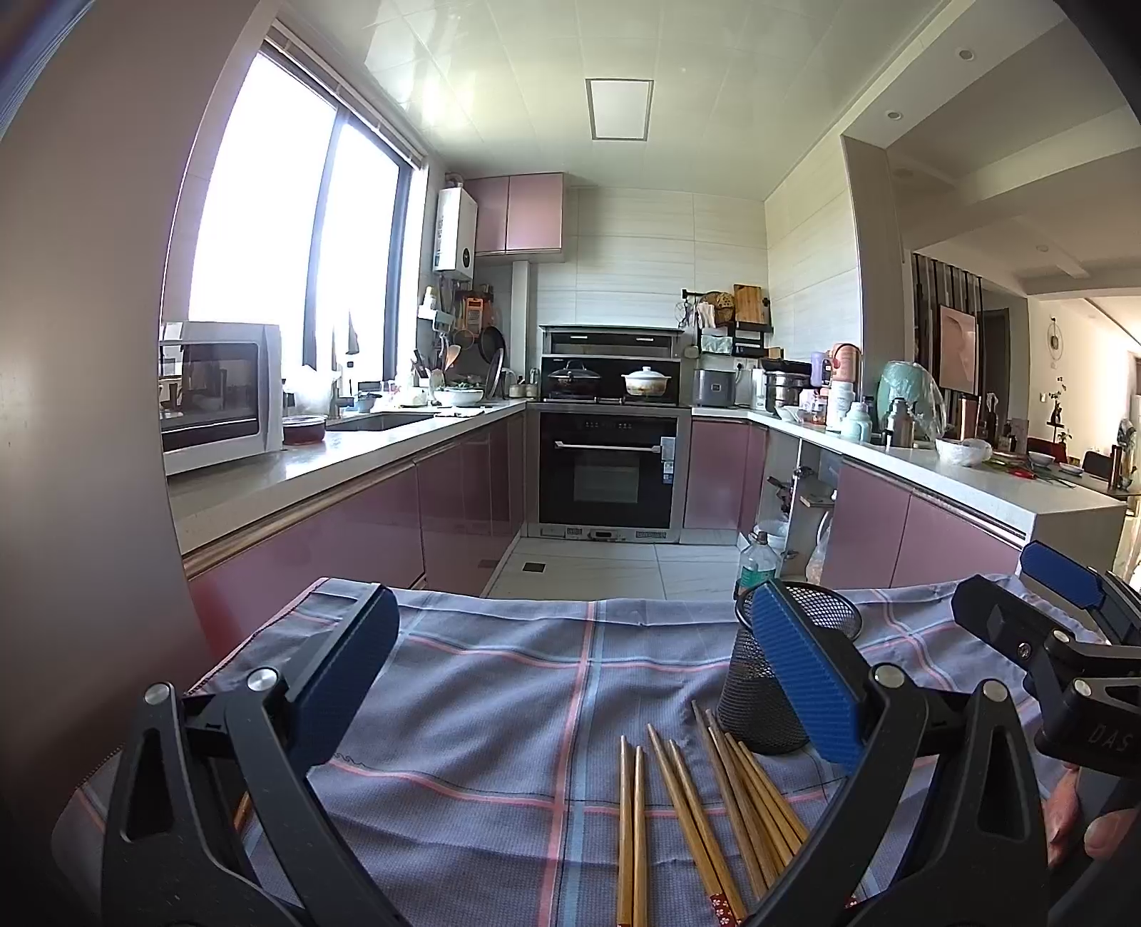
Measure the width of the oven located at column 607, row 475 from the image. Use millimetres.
roughly 835 millimetres
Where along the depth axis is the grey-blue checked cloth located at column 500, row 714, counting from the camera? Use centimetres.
roughly 27.1 centimetres
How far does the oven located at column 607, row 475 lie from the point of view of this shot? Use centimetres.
roughly 246.4 centimetres
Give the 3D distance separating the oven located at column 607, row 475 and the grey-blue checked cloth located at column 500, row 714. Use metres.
roughly 2.208 metres
